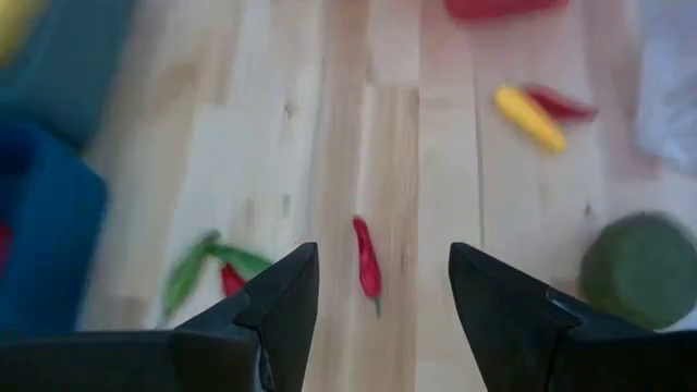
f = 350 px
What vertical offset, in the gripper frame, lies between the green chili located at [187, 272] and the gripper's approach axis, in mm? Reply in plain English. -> 70 mm down in the wrist view.
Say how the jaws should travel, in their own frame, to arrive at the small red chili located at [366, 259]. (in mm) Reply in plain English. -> The gripper should go 1 mm left, 61 mm down and 108 mm forward.
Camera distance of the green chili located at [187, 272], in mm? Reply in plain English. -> I'd say 234 mm.
